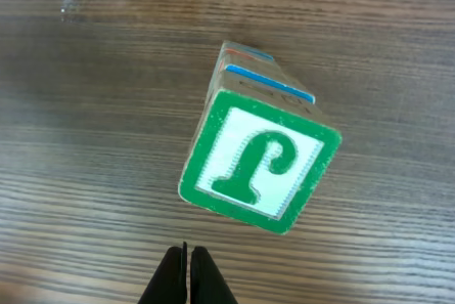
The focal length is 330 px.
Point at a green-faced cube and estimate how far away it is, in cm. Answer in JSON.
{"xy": [267, 140], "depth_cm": 7.4}
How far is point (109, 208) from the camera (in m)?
0.266
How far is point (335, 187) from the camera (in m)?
0.237
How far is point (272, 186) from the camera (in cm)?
7.8
